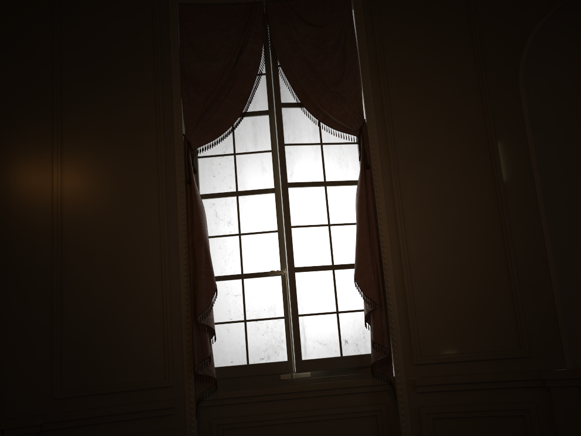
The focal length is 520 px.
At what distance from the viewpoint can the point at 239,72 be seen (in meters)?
3.86

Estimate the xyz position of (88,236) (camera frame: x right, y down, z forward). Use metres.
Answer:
(-1.31, 0.12, 3.43)

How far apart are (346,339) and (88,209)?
76.2 inches

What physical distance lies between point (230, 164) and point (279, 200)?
47 centimetres

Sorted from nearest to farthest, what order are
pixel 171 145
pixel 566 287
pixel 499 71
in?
pixel 566 287 < pixel 499 71 < pixel 171 145

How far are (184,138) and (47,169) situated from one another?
2.99 feet

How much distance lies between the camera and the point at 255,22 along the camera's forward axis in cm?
398

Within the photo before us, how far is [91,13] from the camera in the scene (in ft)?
12.5

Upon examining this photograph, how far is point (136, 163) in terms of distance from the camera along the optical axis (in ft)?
11.9

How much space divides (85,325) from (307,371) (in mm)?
1461

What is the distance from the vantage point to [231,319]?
3695mm

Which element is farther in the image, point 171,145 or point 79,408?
point 171,145

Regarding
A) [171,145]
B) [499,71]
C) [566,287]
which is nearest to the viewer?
[566,287]

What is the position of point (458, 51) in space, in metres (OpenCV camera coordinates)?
(1.15, -1.14, 3.57)

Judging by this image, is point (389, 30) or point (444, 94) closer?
point (444, 94)

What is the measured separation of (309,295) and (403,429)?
3.52 feet

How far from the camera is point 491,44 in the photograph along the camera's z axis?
3.47m

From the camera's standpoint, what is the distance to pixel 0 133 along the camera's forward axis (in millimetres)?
3373

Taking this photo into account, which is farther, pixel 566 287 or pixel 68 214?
pixel 68 214

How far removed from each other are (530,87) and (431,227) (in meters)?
1.13

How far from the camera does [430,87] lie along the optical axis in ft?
11.8

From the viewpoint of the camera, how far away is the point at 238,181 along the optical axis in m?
3.93

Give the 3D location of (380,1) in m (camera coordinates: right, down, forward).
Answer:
(0.66, -1.58, 3.86)
